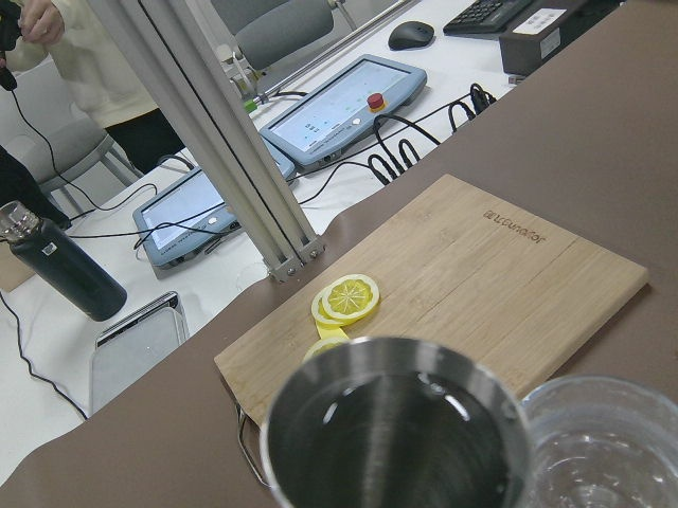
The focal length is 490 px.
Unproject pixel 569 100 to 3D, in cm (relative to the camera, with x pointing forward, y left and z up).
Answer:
(59.8, -27.9, 19.1)

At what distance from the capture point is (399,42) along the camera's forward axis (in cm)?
108.7

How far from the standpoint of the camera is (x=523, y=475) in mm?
187

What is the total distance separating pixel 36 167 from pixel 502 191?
150.5 centimetres

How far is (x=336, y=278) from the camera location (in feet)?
1.695

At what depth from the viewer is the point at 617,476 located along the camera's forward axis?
0.585 feet

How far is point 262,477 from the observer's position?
0.416 m

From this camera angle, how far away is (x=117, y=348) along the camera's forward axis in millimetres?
711

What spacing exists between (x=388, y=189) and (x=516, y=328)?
261 mm

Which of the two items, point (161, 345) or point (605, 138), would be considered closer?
point (605, 138)

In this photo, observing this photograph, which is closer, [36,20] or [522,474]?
[522,474]

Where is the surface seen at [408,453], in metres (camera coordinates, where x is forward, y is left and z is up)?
(0.242, -0.034, -0.097)

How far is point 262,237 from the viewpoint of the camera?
522 mm

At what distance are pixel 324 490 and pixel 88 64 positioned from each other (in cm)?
123.4

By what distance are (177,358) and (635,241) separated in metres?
0.473

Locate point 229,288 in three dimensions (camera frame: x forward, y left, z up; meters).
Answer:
(0.764, 0.171, -0.049)

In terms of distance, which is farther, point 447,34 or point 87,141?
point 87,141

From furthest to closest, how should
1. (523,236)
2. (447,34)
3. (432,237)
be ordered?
1. (447,34)
2. (432,237)
3. (523,236)

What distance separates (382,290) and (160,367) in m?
0.266

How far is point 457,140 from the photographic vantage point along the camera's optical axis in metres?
0.626

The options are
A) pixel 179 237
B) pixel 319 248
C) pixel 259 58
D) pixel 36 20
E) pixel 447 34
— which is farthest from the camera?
pixel 259 58

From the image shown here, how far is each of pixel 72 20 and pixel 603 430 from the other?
1.279m

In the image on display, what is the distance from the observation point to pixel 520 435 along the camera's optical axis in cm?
19.7
